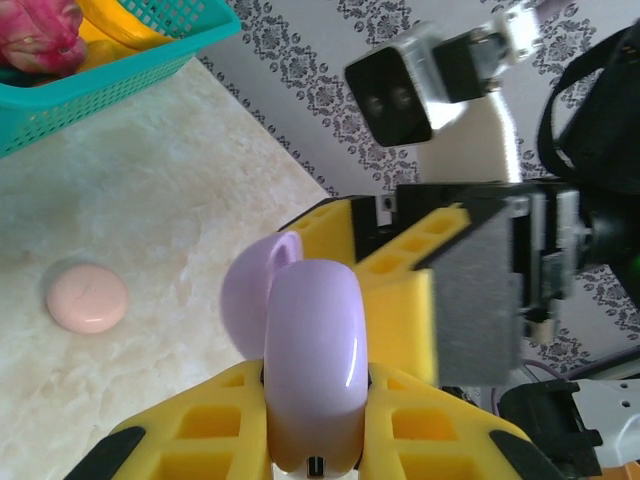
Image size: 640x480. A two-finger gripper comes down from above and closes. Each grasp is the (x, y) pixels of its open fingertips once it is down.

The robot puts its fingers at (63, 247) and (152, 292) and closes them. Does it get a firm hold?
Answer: No

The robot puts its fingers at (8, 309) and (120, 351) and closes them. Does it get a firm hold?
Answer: No

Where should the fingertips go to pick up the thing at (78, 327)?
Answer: [[36, 277], [133, 327]]

